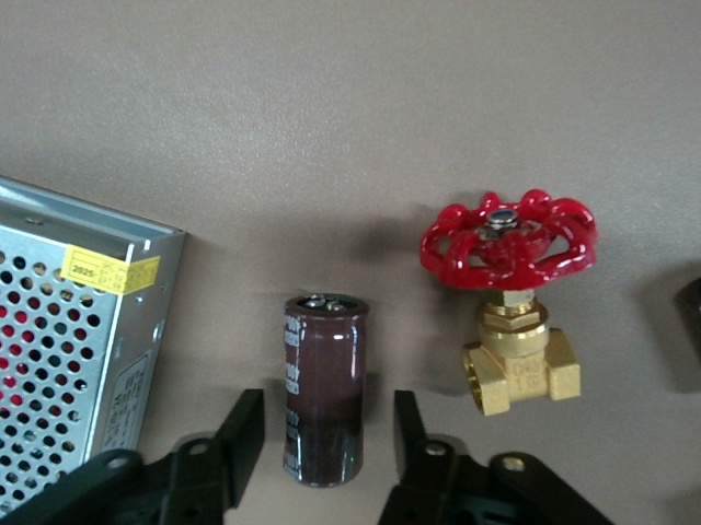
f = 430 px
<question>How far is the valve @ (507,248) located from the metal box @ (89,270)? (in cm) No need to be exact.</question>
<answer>12 centimeters</answer>
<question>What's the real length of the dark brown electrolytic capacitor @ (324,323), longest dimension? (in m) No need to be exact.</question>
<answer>0.07 meters</answer>
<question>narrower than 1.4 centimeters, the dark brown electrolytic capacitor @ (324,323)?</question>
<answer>no</answer>
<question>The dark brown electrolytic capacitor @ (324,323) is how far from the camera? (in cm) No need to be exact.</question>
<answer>14 centimeters</answer>
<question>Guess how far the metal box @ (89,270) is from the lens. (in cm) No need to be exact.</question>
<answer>12 centimeters</answer>
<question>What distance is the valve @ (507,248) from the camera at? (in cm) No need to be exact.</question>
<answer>12 centimeters</answer>
